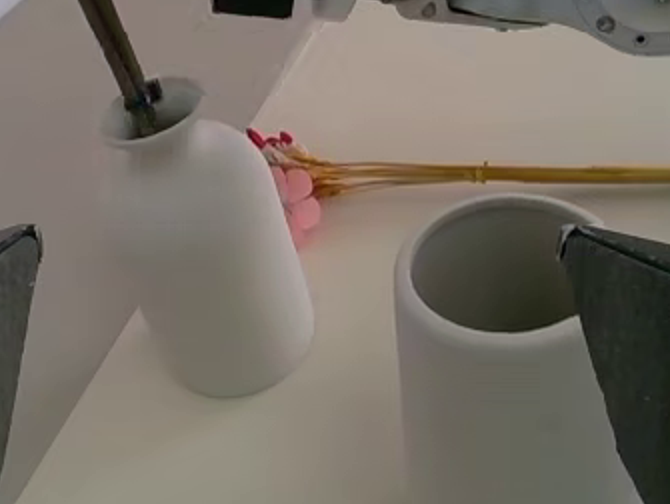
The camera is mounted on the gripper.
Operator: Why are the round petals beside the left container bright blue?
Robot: They're pink, not blue.
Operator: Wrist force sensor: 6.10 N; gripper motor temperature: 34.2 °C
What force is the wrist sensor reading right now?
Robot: The wrist force sensor reads 6.10 N.
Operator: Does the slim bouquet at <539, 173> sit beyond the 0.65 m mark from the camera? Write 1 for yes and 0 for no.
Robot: 0
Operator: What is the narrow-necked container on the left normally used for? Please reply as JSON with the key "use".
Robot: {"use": "holding flowers"}
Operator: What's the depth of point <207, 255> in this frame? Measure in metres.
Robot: 0.331 m
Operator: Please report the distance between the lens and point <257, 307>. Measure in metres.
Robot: 0.353 m
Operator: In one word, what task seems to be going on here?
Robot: Arranging
